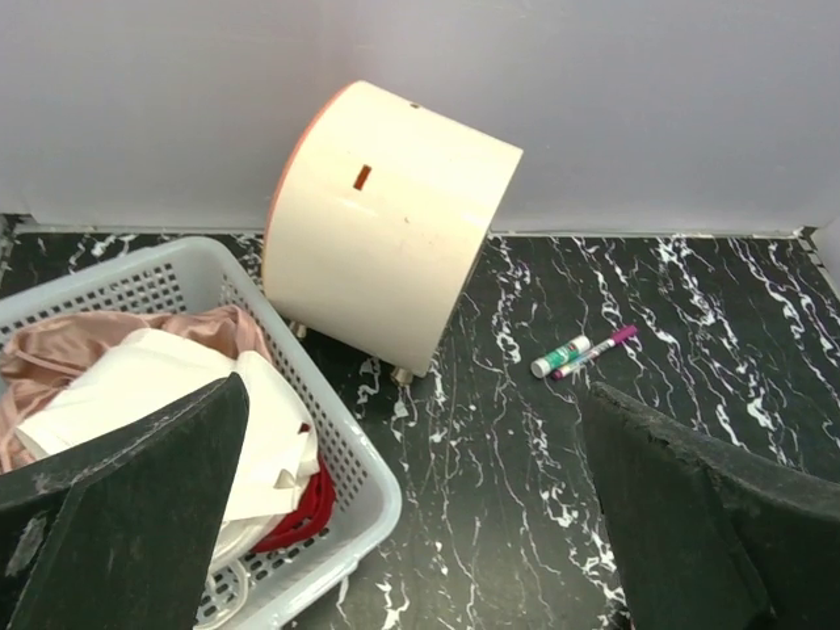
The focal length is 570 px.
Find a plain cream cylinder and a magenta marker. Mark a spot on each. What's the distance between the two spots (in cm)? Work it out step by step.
Plain cream cylinder: at (395, 176), depth ≈ 45.0 cm
Magenta marker: at (628, 331), depth ≈ 71.3 cm
Gap in the image plane ≈ 30.9 cm
Depth gap = 71.3 − 45.0 = 26.3 cm
Distance = √(gap in the image plane² + depth gap²) = √(30.9² + 26.3²) = 40.6 cm
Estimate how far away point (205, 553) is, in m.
0.120
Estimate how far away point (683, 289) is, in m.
0.783
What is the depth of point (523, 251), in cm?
77.1
